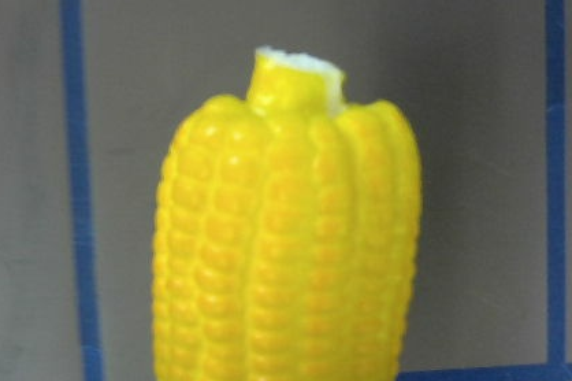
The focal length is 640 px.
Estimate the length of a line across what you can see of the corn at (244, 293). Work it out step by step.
Physical size ≈ 4.5 cm
Edge pixels: (154, 286), (406, 306)
Size in the image = √((406 − 154)² + (306 − 286)²) = 253 px
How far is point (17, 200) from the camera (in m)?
0.298
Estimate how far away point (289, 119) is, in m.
0.104
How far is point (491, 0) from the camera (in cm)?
30.8
